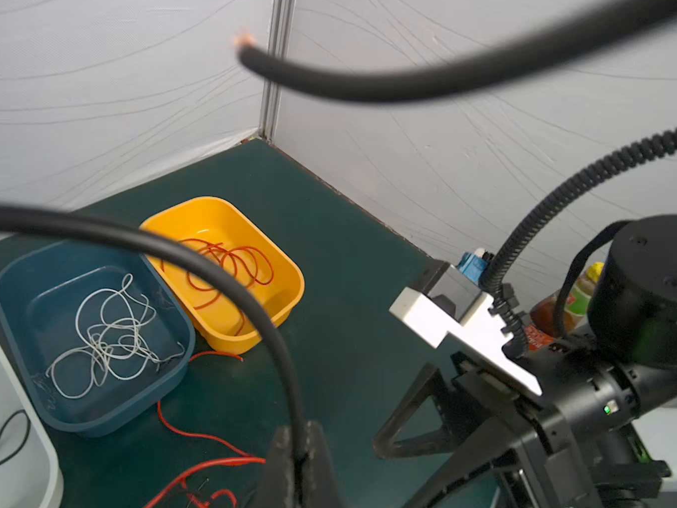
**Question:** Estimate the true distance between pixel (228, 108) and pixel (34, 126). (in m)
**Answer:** ~0.383m

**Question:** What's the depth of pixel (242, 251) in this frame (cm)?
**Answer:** 55.8cm, roughly.

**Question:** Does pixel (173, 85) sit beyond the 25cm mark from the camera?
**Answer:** Yes

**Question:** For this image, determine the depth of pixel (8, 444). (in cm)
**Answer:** That's 30.2cm.

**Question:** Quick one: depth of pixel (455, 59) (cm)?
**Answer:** 58.6cm, roughly.

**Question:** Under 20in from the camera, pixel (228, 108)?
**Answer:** No

